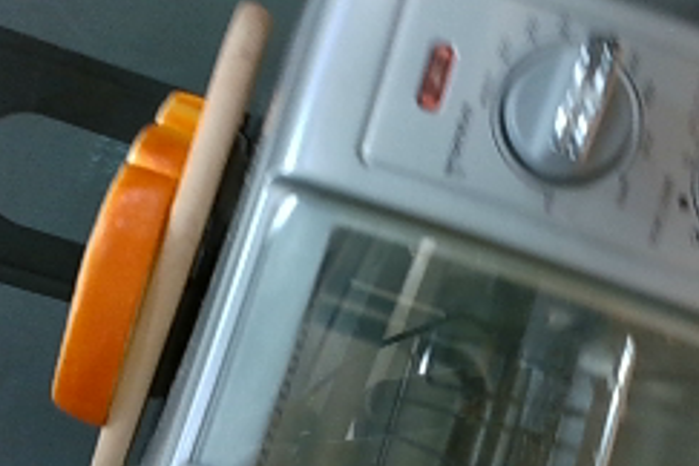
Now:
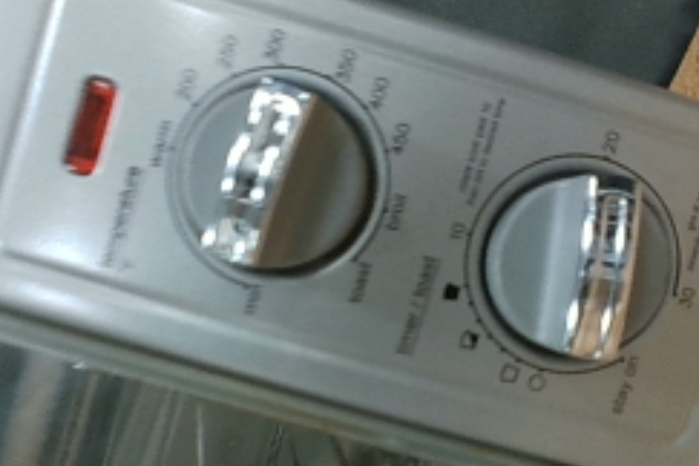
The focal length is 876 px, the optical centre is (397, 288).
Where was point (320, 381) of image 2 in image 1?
[595, 263]
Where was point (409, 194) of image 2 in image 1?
[655, 133]
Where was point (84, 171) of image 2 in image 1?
[431, 108]
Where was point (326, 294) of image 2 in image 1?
[601, 201]
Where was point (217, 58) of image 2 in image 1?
[527, 36]
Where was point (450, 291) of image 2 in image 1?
[682, 204]
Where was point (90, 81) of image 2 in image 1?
[436, 45]
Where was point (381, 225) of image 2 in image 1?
[637, 154]
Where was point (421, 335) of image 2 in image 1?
[664, 233]
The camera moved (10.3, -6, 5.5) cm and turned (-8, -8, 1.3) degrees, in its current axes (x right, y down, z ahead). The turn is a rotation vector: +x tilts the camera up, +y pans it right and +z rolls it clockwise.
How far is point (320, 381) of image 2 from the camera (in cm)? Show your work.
In image 1: (595, 263)
Lens distortion: small
Without the rotation = (595, 263) rotated by (8, 8, -1.3) degrees = (731, 129)
Shift in x = 731 - 320 = 411 px
Pixels from centre = 731 - 397 = 334 px
Depth = (focal length * move right - pixels from centre * move ahead) / shift = (876 * 10.3 - 334 * 5.5) / 411 = (9022.8 - 1837) / 411 = 7185.8 / 411 = 17.5 cm
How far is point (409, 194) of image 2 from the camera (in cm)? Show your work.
In image 1: (655, 133)
Lens distortion: small
Without the rotation = (655, 133) rotated by (8, 8, -1.3) degrees = (802, -18)
Shift in x = 802 - 409 = 393 px
Pixels from centre = 802 - 397 = 405 px
Depth = (focal length * move right - pixels from centre * move ahead) / shift = (876 * 10.3 - 405 * 5.5) / 393 = (9022.8 - 2227.5) / 393 = 6795.3 / 393 = 17.3 cm
